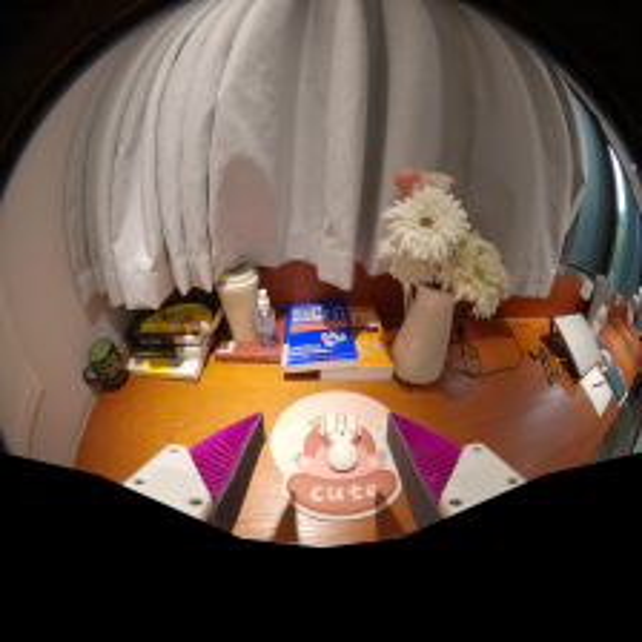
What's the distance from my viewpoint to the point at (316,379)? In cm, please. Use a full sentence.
The camera is separated from the point at (316,379) by 49.9 cm.

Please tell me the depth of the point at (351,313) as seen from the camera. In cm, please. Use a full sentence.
The z-distance from the camera to the point at (351,313) is 61.3 cm.

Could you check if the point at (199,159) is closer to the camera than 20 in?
Yes

